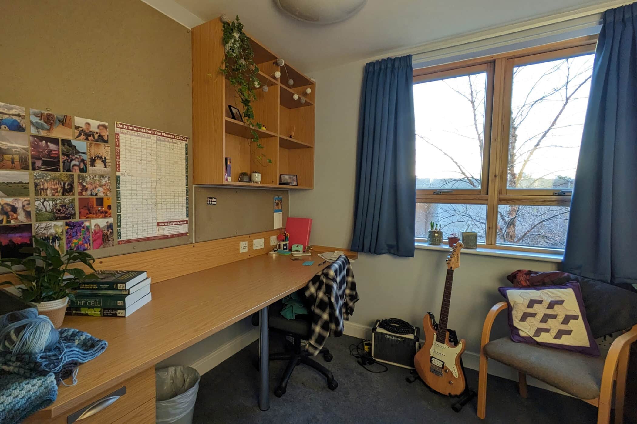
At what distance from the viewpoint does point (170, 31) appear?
1.63 metres

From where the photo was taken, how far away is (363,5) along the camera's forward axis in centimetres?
165

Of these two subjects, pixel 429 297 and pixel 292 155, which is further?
pixel 292 155

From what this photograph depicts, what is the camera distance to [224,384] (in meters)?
1.87

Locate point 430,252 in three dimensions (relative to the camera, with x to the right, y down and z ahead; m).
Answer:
(0.91, 0.33, 2.21)

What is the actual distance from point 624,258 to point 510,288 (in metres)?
0.61

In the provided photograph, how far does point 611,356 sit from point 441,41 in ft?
7.15

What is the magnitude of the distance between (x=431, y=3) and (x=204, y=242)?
2123 mm

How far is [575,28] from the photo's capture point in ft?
5.73

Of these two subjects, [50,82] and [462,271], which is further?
[462,271]

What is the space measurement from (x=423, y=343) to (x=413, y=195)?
3.88ft

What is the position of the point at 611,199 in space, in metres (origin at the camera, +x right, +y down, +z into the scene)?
(1.74, -0.07, 1.61)

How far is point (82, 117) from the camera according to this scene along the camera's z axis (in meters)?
1.29

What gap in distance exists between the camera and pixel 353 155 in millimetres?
2494

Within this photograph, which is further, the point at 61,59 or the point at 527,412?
the point at 527,412

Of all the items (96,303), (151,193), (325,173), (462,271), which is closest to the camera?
(96,303)

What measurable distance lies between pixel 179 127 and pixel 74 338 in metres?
1.26

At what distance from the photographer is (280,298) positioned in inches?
56.6

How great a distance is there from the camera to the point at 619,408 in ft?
4.61

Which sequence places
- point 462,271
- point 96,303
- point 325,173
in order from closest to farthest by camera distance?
point 96,303 < point 462,271 < point 325,173

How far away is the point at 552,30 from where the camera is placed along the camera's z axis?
5.86ft

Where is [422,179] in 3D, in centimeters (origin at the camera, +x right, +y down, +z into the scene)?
(90, -28, 235)

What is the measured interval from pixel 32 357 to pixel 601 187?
2672 mm
